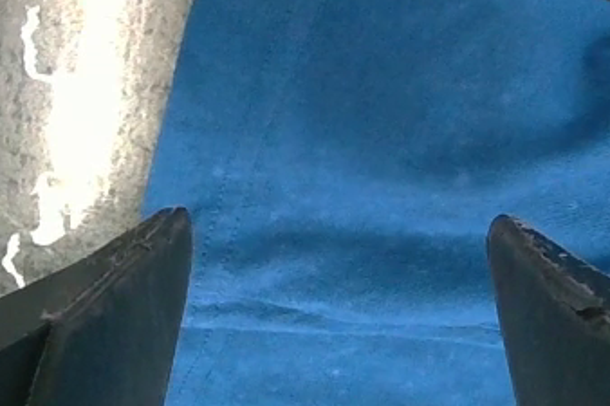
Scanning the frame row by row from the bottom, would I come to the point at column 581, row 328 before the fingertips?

Yes

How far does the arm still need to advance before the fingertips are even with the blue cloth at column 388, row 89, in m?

0.037m

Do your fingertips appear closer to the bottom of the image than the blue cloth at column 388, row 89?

Yes

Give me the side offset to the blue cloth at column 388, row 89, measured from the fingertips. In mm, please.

Right 11mm

